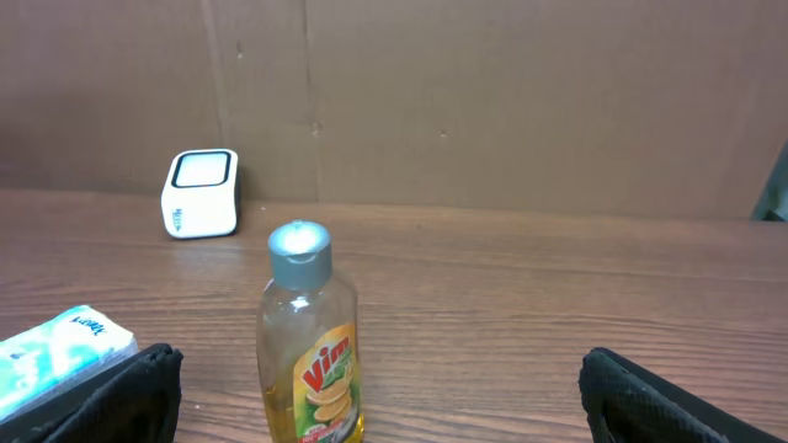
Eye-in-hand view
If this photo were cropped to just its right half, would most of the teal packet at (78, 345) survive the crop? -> No
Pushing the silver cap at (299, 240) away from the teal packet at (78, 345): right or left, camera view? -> Right
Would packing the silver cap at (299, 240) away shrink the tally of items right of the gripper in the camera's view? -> No
